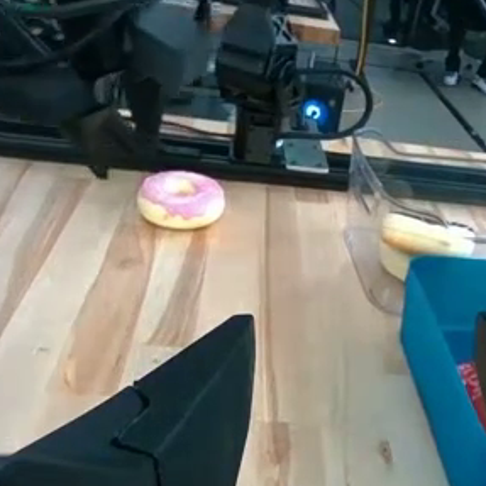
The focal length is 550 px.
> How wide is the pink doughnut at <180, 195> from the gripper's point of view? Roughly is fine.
8 cm
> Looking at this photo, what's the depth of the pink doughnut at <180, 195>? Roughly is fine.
53 cm
